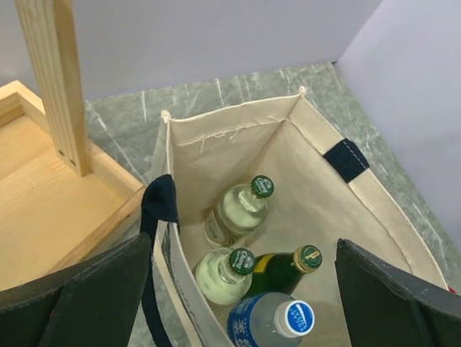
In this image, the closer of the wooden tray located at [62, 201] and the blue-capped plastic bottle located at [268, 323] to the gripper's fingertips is the blue-capped plastic bottle.
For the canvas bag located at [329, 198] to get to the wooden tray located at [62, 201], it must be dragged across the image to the left.
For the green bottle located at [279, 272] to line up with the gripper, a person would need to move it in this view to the left.
